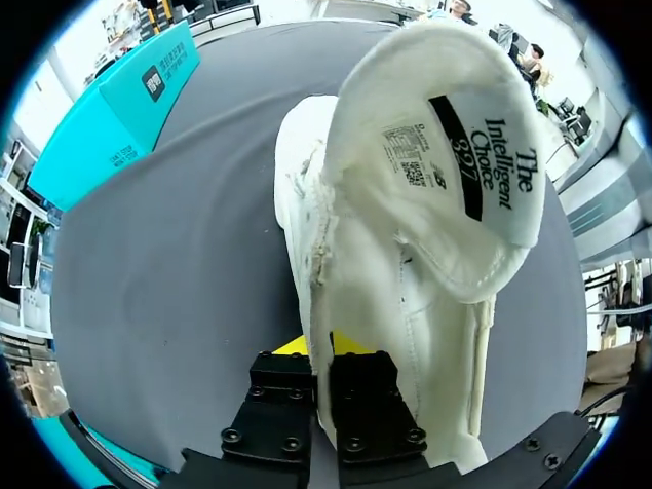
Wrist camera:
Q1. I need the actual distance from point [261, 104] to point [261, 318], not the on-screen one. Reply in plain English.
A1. The distance of point [261, 104] from point [261, 318] is about 256 millimeters.

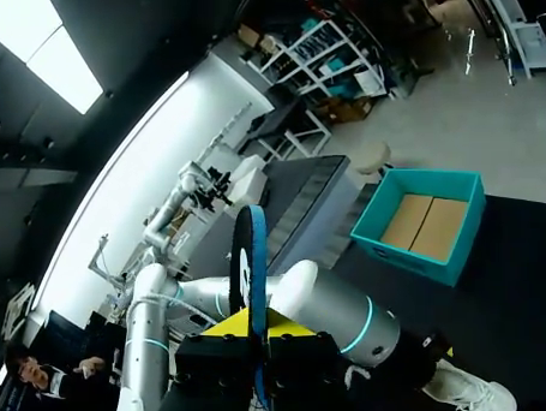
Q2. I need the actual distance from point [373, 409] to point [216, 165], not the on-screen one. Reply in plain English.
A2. The distance of point [373, 409] from point [216, 165] is about 4185 millimeters.

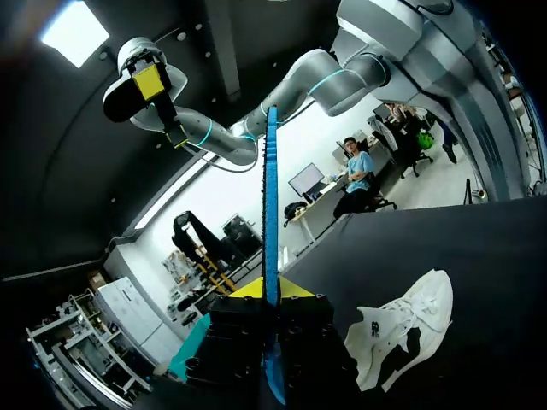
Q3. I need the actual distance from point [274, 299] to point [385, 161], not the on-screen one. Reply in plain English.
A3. The distance of point [274, 299] from point [385, 161] is about 4435 millimeters.

